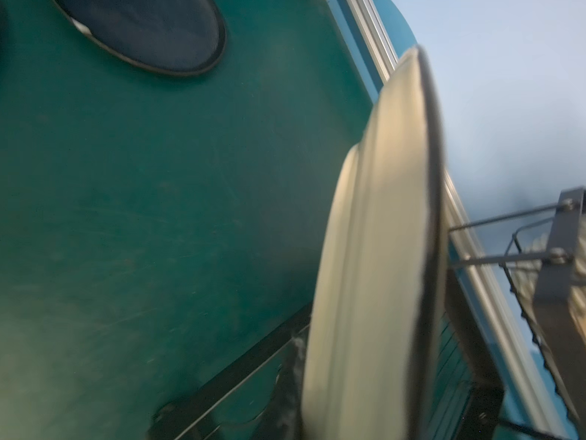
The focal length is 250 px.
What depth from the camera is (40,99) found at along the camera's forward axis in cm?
24.7

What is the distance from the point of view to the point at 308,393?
0.071m

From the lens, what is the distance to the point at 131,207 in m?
0.262

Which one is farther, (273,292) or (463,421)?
(463,421)

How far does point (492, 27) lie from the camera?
1.029ft

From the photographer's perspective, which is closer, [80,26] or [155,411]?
[155,411]

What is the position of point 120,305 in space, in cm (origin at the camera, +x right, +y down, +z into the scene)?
(-14.9, 6.9, 24.4)

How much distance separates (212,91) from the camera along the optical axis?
0.326m

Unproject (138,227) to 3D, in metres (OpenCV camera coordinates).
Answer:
(-0.146, 0.006, 0.261)

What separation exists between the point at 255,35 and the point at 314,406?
1.453 ft

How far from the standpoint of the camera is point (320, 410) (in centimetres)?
6.4

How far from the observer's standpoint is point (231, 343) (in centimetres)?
27.7

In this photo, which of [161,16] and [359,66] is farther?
[359,66]

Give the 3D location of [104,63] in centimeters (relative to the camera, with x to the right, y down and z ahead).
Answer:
(-19.6, -15.4, 27.6)

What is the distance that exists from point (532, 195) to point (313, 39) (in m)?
0.435

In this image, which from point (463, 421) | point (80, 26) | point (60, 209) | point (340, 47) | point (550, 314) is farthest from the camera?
point (340, 47)

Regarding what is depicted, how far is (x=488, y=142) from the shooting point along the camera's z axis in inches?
14.34

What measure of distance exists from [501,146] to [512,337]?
292 millimetres

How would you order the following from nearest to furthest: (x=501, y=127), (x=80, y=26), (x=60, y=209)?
(x=60, y=209) < (x=80, y=26) < (x=501, y=127)

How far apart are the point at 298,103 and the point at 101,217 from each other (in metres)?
0.284

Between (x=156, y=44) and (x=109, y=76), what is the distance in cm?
6.2

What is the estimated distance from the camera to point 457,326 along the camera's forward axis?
0.413 m

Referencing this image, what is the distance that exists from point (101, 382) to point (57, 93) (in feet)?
0.799
